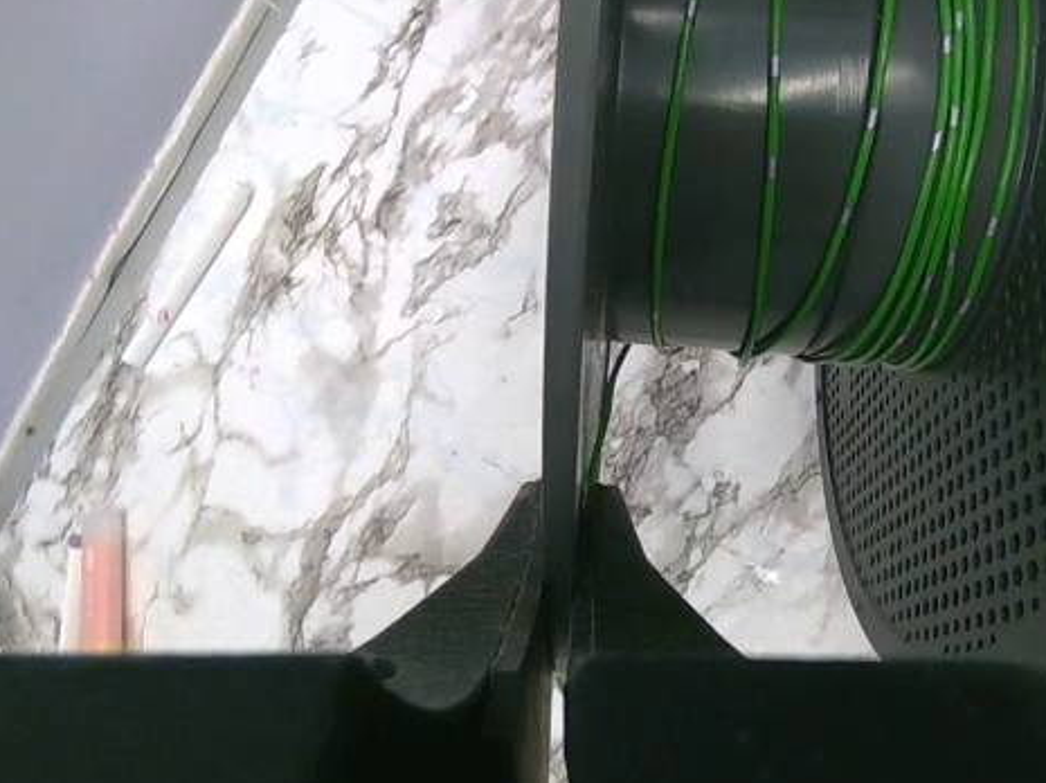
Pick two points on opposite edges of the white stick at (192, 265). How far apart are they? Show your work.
Real size ≈ 12.8 cm
Endpoints: (128, 365), (247, 182)
Apparent size = sqrt((247 - 128)^2 + (365 - 182)^2) = 218 px
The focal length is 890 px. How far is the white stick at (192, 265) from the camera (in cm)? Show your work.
Distance from the camera = focal length * real size / apparent size = 890 * 12.8 / 218 = 52.3 cm
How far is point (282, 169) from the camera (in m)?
0.485
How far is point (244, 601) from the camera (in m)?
0.472
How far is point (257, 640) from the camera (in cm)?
46.7
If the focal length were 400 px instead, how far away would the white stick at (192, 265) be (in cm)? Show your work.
Distance from the camera = focal length * real size / apparent size = 400 * 12.8 / 218 = 23.5 cm
